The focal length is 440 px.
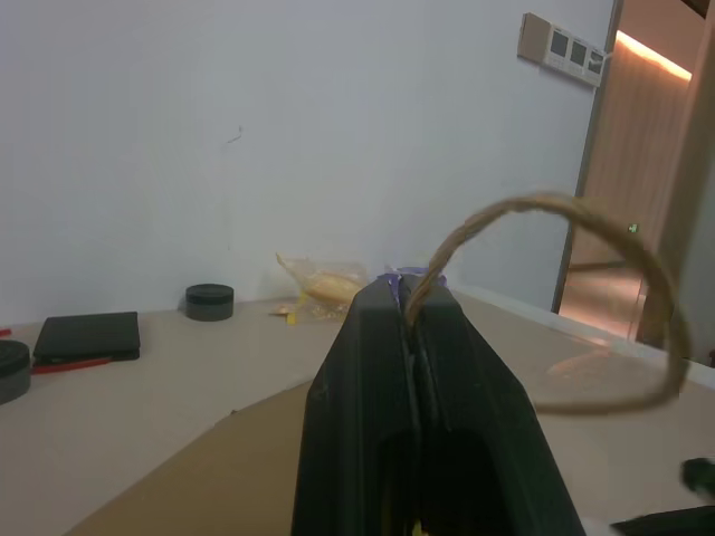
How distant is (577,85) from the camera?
106.5 cm

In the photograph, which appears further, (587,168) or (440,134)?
(587,168)

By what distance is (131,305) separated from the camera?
60.8cm

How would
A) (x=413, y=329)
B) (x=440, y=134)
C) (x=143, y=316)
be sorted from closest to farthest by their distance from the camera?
(x=413, y=329) < (x=143, y=316) < (x=440, y=134)

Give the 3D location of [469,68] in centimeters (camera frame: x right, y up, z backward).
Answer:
(22.1, 39.2, -86.0)

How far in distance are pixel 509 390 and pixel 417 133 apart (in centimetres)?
81.9

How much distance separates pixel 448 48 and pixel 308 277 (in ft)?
1.692

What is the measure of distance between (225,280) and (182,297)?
0.219ft

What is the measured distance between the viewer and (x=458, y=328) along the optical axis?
70 mm

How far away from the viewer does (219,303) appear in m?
0.614

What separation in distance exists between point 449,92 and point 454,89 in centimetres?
1.3

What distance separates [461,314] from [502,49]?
3.208 ft

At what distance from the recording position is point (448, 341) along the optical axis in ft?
0.221

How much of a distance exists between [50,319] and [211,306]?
188 millimetres

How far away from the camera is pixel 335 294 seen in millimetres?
649

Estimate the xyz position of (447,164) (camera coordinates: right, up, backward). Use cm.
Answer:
(18.2, 20.9, -88.9)

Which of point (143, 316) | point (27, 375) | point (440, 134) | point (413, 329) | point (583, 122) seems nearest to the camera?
point (413, 329)

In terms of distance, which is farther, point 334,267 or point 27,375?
point 334,267

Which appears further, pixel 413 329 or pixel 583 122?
pixel 583 122

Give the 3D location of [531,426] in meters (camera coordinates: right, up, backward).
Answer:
(0.024, -0.022, -0.060)

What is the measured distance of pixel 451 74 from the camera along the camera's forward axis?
840mm

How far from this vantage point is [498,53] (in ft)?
2.924

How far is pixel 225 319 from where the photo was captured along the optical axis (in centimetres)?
62.1
